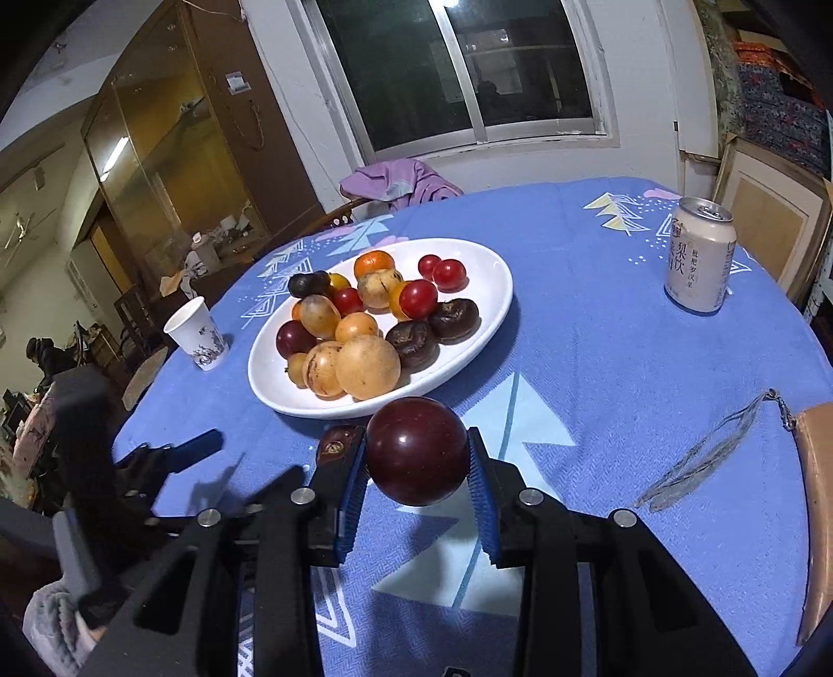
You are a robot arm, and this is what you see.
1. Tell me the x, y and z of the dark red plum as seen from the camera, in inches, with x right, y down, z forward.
[0.0, 1.2, 3.9]
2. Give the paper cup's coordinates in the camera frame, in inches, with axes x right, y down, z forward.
[-11.3, -1.1, 13.6]
